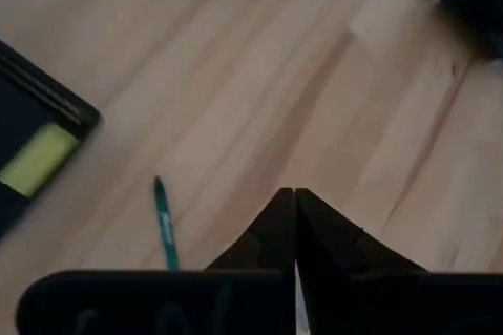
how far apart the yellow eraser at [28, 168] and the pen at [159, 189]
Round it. 0.09m
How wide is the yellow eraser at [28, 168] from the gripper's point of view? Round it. 0.03m
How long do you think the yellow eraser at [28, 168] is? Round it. 0.05m
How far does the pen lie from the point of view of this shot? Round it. 0.26m
